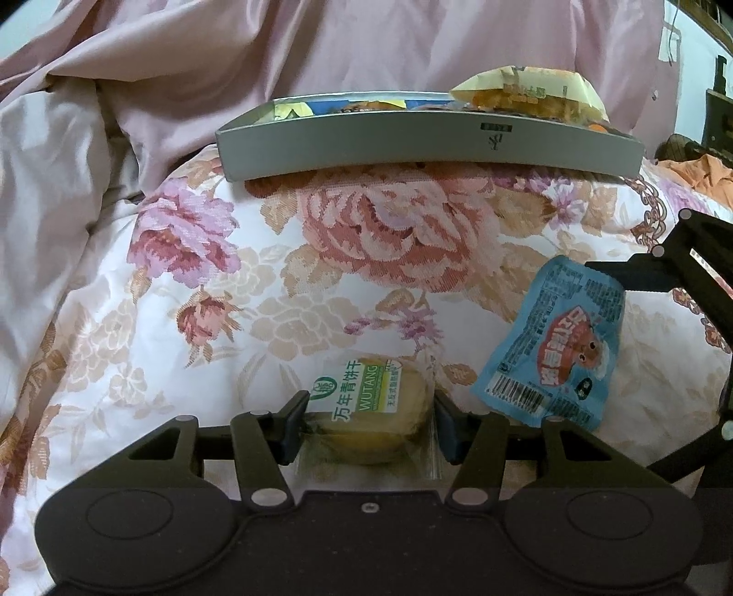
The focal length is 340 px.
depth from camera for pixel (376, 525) 53 millimeters.
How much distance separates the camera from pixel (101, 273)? About 231 millimeters from the camera.
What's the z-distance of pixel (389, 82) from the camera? Depth: 438 millimeters.
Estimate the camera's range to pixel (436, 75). Approximately 429 millimeters.
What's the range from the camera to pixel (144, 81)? It's roughly 228 millimeters from the lens.
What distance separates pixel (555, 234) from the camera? Roughly 252 millimeters from the viewpoint.
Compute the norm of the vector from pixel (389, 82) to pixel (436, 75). About 75 millimeters, straight-line.
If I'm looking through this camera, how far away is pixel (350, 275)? About 229 millimeters from the camera.
